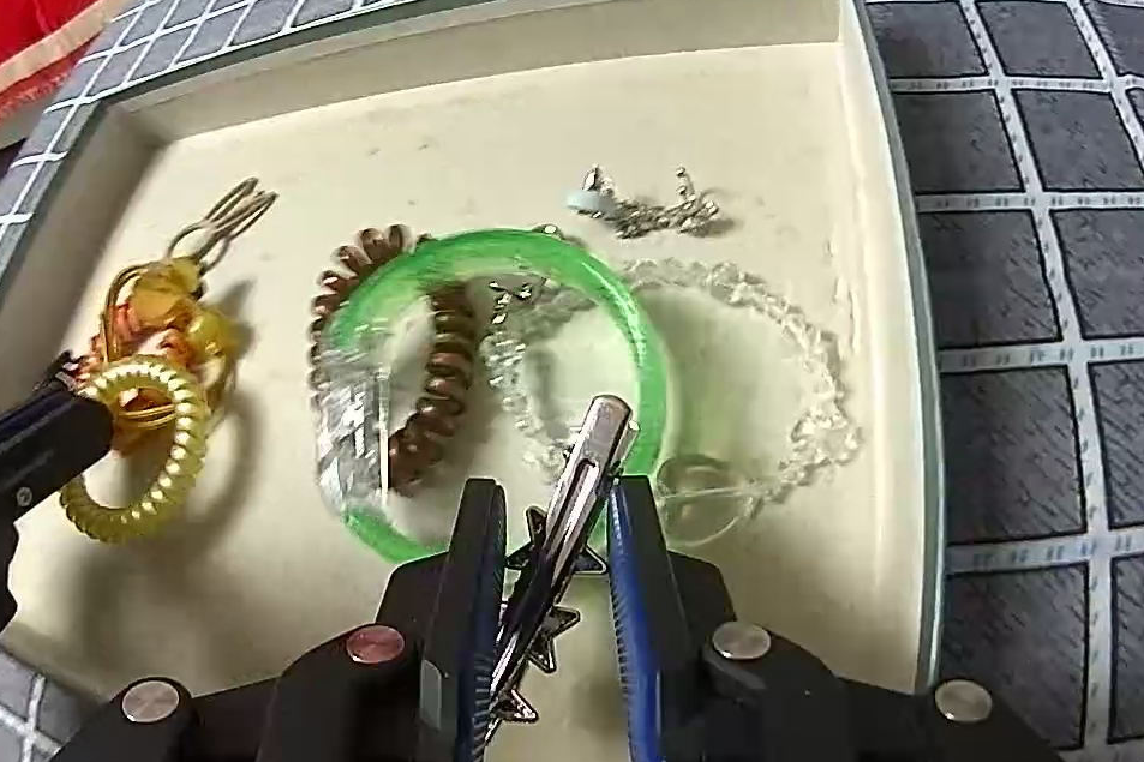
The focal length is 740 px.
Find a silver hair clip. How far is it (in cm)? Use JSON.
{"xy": [593, 199], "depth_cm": 18.4}
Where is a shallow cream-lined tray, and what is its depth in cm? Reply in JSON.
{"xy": [460, 113], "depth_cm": 22.7}
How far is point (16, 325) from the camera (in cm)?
22.8
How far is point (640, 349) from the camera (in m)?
0.147
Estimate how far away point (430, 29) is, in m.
0.220
